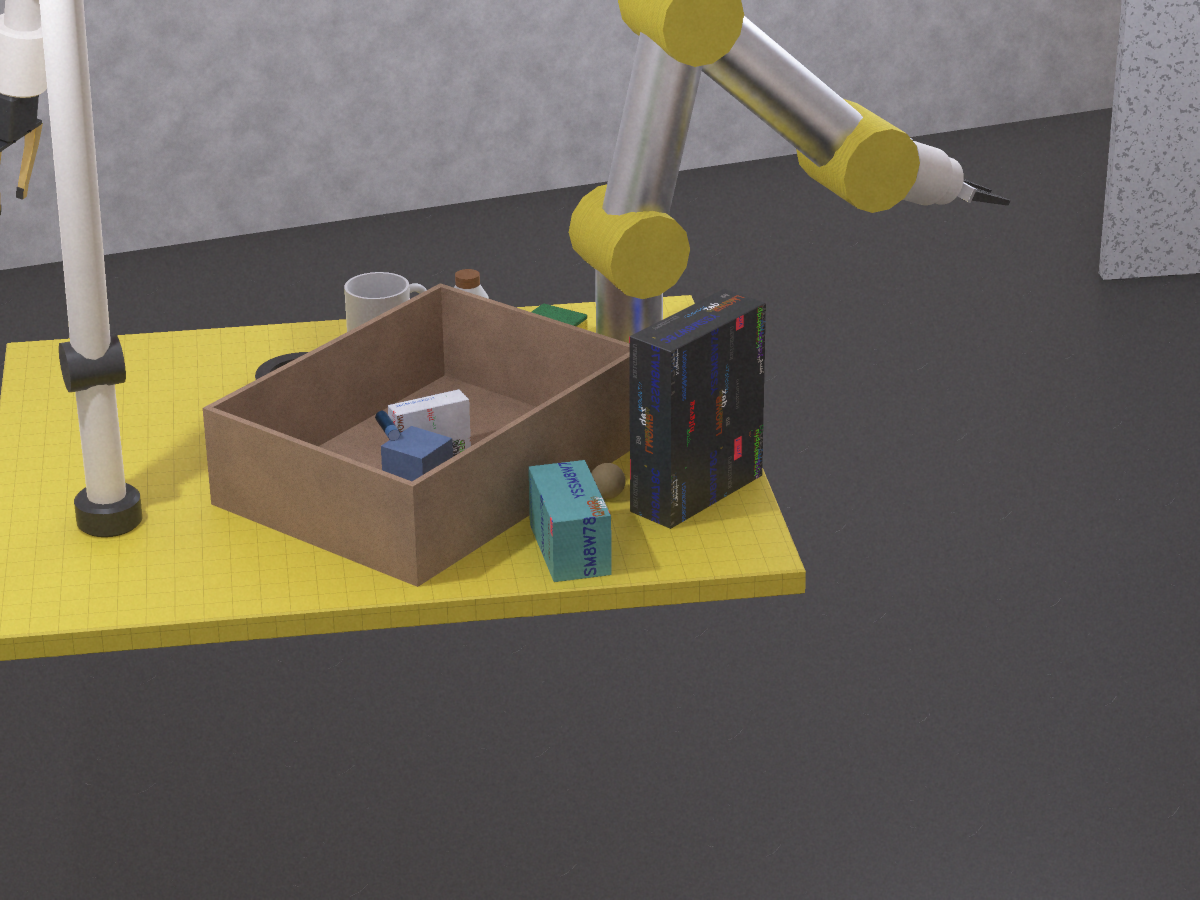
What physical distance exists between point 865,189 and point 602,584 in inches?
25.37

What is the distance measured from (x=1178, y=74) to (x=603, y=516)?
3010 millimetres

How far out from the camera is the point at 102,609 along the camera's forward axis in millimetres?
2778

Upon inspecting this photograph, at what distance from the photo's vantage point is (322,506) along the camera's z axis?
9.370 feet

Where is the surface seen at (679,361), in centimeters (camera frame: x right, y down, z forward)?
(8.4, -9.3, 282.8)

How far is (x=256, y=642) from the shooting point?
174.02 inches

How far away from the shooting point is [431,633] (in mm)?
4439

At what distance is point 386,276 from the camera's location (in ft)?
10.721

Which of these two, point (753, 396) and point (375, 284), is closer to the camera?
point (753, 396)

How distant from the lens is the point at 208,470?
9.684ft

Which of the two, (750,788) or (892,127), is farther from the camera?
(750,788)

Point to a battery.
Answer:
[387, 425]

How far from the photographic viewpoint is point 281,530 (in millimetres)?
2914

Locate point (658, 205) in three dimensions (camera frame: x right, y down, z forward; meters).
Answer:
(0.068, -0.284, 3.127)

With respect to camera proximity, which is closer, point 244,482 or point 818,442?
point 244,482

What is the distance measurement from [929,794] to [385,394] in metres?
1.282

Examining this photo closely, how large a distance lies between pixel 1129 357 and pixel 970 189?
2117 millimetres

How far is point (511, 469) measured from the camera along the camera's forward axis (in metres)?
2.891
